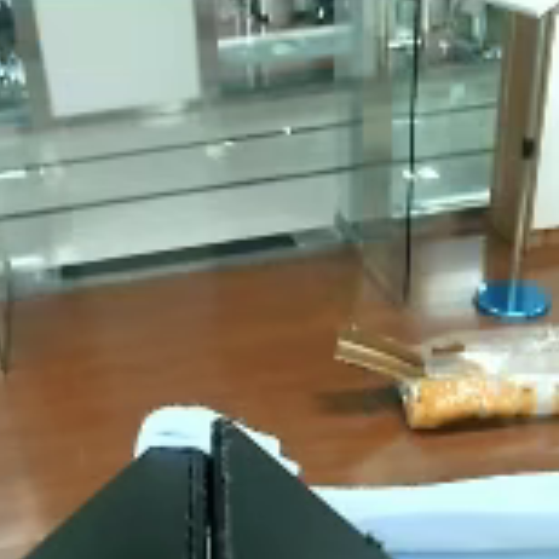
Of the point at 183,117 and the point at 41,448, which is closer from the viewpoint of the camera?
the point at 41,448

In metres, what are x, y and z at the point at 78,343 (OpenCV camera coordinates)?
(-0.502, 0.158, 2.148)

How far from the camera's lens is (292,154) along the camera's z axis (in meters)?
2.461

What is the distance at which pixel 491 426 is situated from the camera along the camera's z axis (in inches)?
70.70

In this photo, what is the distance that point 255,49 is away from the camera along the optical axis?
2304 millimetres

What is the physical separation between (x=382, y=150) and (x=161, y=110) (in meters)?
0.602

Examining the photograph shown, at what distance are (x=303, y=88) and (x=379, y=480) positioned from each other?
3.811 feet

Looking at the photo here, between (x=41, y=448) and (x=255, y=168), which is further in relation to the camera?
(x=255, y=168)

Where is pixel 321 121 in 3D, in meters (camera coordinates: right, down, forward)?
(0.114, -0.435, 2.435)

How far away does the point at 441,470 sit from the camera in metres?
1.680

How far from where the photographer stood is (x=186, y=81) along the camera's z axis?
2.298 meters

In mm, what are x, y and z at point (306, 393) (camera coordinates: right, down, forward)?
(60, 252, 1920)

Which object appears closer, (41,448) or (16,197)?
(41,448)

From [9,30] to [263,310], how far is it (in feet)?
3.078

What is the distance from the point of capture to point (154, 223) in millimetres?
2451

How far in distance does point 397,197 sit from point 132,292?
0.767 metres

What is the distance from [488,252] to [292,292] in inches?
22.84

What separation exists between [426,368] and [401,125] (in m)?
0.755

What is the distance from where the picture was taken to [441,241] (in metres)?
2.566

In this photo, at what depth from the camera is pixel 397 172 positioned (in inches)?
94.23

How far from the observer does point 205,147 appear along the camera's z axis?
94.03 inches
